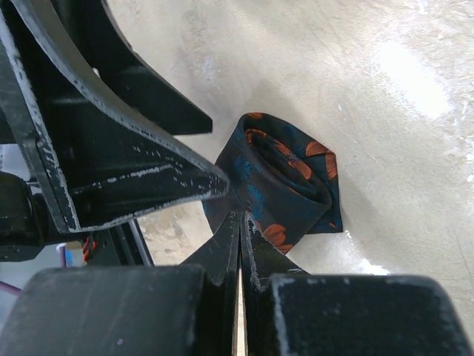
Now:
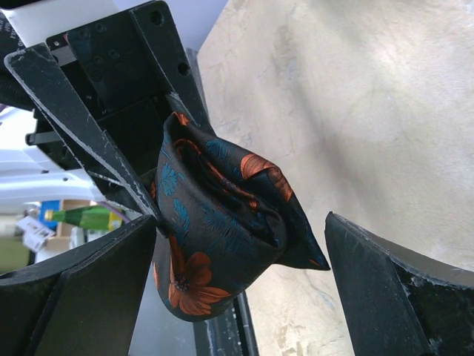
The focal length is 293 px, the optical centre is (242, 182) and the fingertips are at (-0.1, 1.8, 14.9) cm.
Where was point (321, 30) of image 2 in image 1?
[242, 20]
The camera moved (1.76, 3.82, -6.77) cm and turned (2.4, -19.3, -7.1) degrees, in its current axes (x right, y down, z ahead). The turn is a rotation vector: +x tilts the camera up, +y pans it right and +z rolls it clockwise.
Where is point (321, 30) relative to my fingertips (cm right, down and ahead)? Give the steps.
Same point in image 1: (242, 20)
Lens distortion: small
With the camera's turn undone = (242, 20) rotated by (-2.4, 19.3, 7.1) degrees = (364, 33)
Disparity in x = 364 − 321 = 43 px
Pixels from centre = 364 − 242 = 122 px
Depth = (focal length × move right − pixels from centre × move ahead) ÷ disparity = (293 × 1.76 − 122 × (-6.77)) ÷ 43 = (515.68 − (-825.94)) ÷ 43 = 1341.62 ÷ 43 = 31.2 cm
Right of the camera ≈ 8.4 cm
Down from the camera ≈ -16.5 cm
Offset = (right, down, depth) − fingertips = (8.4, -16.5, 31.2) − (-0.1, 1.8, 14.9) = (8.5, -18.3, 16.3) cm
Between the fingers? no
